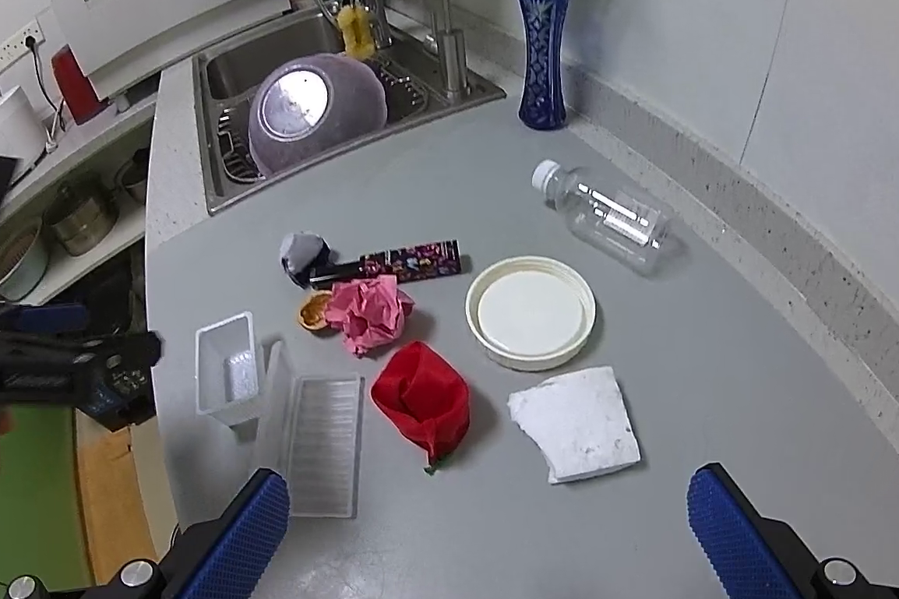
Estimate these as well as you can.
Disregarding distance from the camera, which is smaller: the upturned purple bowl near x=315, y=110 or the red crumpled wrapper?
red crumpled wrapper
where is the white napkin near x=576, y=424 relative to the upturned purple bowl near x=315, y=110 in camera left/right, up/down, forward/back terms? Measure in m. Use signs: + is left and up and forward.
[-0.266, -0.334, -0.225]
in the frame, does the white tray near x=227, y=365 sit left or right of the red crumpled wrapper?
left
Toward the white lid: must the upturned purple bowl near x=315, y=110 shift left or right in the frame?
right
